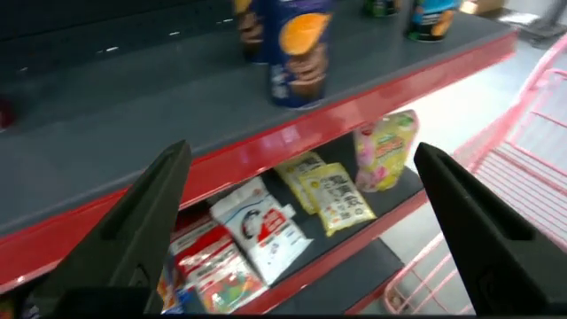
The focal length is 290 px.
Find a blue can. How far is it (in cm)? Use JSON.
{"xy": [299, 17], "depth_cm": 26.6}
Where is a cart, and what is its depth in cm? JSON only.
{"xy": [518, 165], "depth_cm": 73.9}
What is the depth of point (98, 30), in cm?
42.3
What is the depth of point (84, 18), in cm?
40.7
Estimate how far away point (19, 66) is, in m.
0.400
